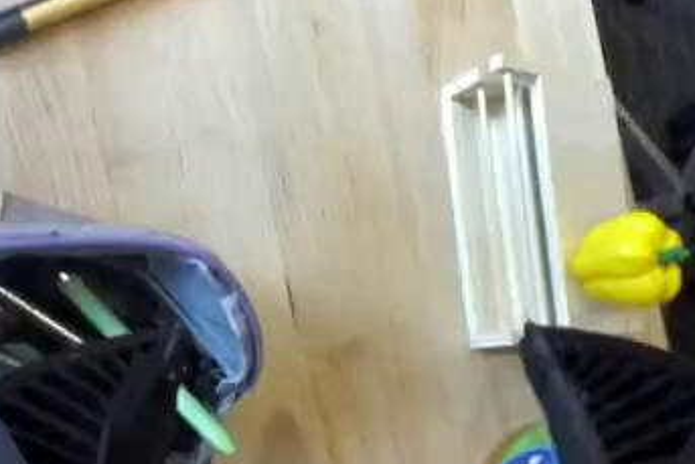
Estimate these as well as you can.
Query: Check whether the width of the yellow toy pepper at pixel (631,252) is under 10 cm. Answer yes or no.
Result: Yes
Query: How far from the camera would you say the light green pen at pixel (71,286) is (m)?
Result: 0.335 m
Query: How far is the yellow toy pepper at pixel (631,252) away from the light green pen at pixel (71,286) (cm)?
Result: 30.7 cm
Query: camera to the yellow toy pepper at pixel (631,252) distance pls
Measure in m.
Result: 0.433 m
